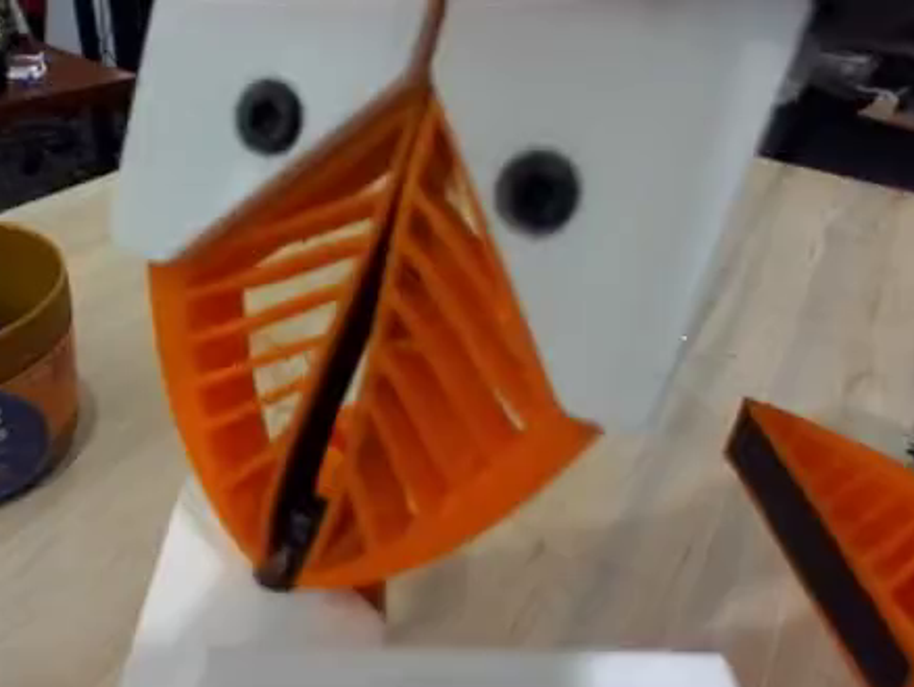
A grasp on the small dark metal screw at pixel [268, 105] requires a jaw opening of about 1.1 centimetres.
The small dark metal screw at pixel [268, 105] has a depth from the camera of 13.0 centimetres.
